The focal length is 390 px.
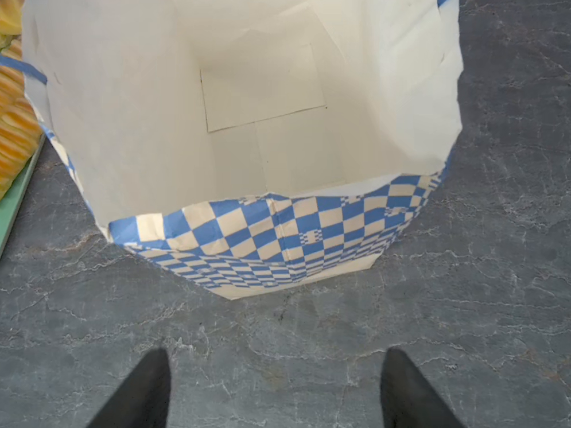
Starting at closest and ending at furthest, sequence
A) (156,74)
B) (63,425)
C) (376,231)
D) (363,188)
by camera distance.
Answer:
(363,188)
(376,231)
(156,74)
(63,425)

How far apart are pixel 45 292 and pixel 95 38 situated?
317 mm

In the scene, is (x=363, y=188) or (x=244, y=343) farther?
(x=244, y=343)

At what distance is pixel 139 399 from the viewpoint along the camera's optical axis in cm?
8.0

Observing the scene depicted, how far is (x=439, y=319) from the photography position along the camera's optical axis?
16.01 inches

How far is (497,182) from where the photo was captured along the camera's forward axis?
429 mm

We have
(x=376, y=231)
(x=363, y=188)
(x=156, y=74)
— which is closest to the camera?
(x=363, y=188)

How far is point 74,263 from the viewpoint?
0.45 meters

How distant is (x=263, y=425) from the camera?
0.40 metres

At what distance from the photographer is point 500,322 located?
0.40 m

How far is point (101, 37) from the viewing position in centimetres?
24.9

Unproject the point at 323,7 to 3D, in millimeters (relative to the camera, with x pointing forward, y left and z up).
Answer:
(385, -41, 206)

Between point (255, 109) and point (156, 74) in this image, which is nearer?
point (156, 74)

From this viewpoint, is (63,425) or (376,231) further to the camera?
(63,425)

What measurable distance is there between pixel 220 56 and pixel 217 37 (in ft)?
0.11

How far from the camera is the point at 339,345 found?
40.9 centimetres

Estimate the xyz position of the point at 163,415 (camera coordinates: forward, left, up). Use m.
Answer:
(0.099, 0.029, -0.044)

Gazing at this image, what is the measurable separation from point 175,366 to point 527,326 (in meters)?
0.35

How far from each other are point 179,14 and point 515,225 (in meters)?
0.40

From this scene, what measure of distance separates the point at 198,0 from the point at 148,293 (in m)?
0.30

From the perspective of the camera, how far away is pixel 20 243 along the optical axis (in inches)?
18.31

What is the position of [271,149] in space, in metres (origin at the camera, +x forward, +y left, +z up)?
(0.452, 0.017, 0.074)

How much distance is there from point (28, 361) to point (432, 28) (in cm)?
48.9
